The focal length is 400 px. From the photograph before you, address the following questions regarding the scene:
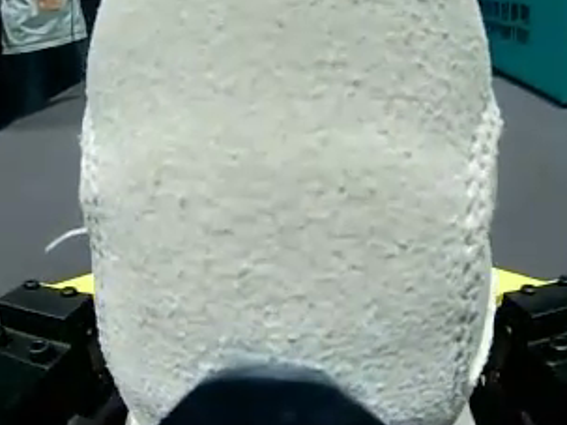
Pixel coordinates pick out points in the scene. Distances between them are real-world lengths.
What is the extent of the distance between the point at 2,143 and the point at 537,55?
0.569 meters

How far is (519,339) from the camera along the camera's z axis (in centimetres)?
6.9

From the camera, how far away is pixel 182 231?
4.9 centimetres

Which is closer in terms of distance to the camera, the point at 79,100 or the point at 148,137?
the point at 148,137

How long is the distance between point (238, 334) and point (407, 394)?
25mm

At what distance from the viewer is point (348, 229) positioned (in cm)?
4.7

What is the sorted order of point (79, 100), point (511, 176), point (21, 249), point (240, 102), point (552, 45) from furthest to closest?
point (79, 100) > point (552, 45) > point (511, 176) > point (21, 249) > point (240, 102)

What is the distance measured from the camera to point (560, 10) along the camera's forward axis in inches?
10.67

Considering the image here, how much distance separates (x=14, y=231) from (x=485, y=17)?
21.78 inches

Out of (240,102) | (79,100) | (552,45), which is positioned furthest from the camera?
(79,100)

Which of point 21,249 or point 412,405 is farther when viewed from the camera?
point 21,249

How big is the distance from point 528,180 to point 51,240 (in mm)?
272

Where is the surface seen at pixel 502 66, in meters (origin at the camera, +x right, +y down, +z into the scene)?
(0.273, -0.169, 0.413)

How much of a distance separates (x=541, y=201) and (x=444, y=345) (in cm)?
17.8

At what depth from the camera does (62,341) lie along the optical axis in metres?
0.072

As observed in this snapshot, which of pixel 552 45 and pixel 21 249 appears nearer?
pixel 21 249

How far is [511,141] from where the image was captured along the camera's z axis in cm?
25.5

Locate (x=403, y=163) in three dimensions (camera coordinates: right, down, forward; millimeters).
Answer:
(14, -6, 46)

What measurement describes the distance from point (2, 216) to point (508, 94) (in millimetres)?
452

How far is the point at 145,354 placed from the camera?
53 mm

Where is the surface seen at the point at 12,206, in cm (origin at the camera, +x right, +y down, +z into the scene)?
(-17.9, 0.7, 22.0)

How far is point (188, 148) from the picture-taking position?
0.155 ft

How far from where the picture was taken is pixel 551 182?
0.198 meters
